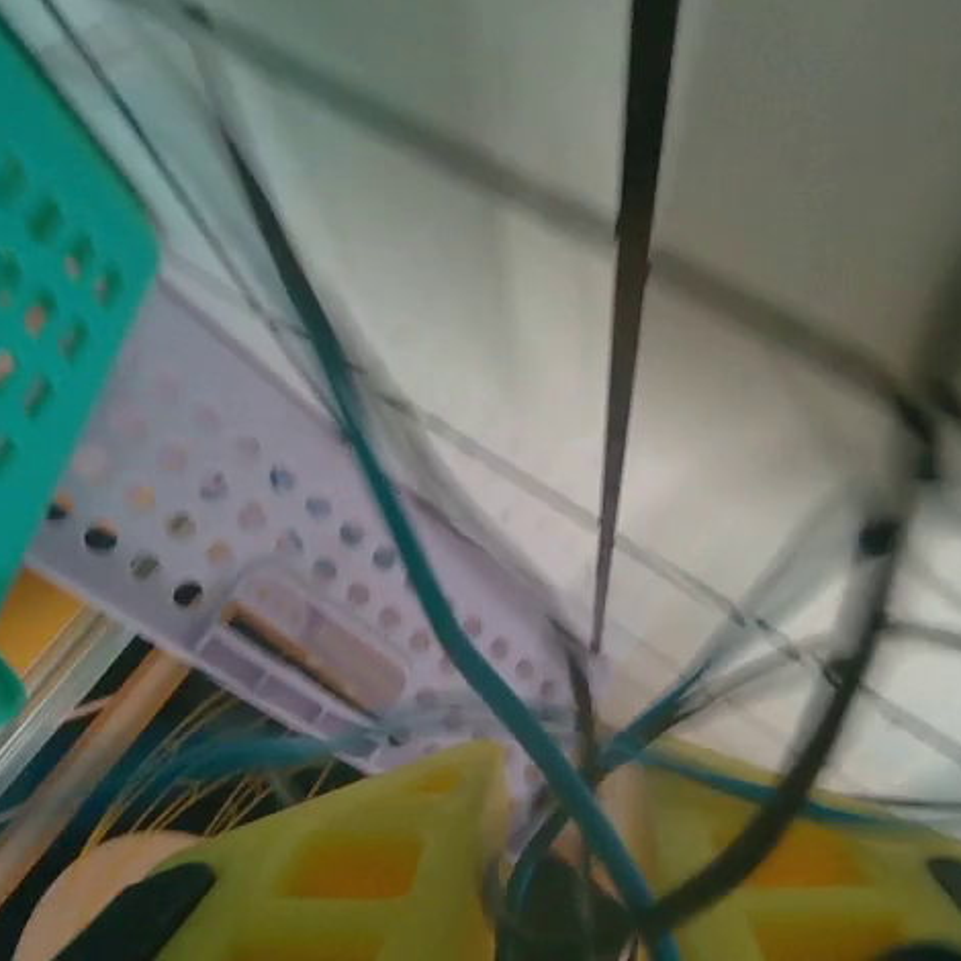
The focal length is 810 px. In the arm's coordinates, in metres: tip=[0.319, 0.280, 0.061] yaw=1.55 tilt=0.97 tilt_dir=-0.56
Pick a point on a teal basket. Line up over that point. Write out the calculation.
Teal basket: pixel (23, 236)
Where the gripper would land: (774, 470)
Gap right in the image ≈ -0.132 m
Gap up in the image ≈ -0.023 m (as if seen from straight overhead; perspective puts the point's pixel above the landing spot)
Image right, in the arm's axes = (cos(yaw), sin(yaw)) = (cos(1.55), sin(1.55)) = (0.021, 1.000)
Image up, in the arm's axes = (-sin(yaw), cos(yaw)) = (-1.000, 0.021)
Move = gap right · image right + gap up · image up = -0.132 · (0.021, 1.000) + (-0.023) · (-1.000, 0.021) = (0.020, -0.132) m
Goal = tip + move = (0.319, 0.280) + (0.020, -0.132) = (0.339, 0.148) m
Distance to move = √(0.020² + (-0.132)²) = 0.134 m
Lined up before the move (within 0.02 m)? 0.134 ≥ 0.02, so no
